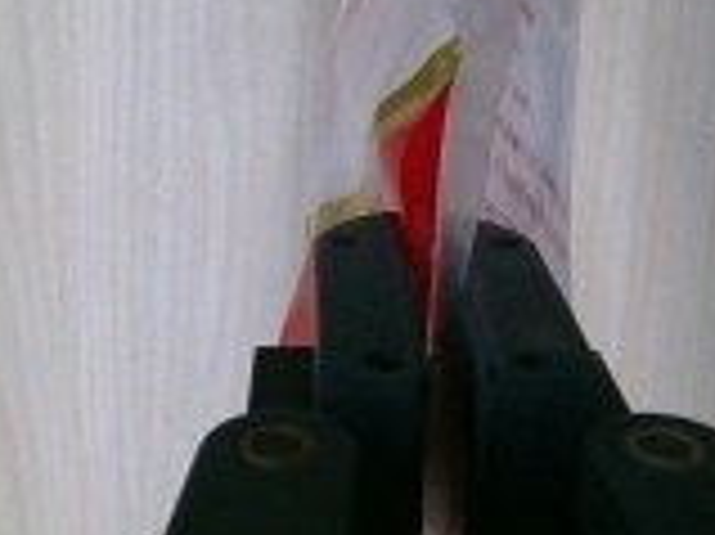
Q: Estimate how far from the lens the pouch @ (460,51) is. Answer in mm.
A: It's about 110 mm away.
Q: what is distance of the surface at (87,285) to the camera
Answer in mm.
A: 396 mm or so.
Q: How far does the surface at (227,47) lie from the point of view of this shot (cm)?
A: It's about 37.4 cm away.
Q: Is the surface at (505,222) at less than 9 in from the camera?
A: yes
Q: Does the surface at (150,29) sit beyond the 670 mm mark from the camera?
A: no
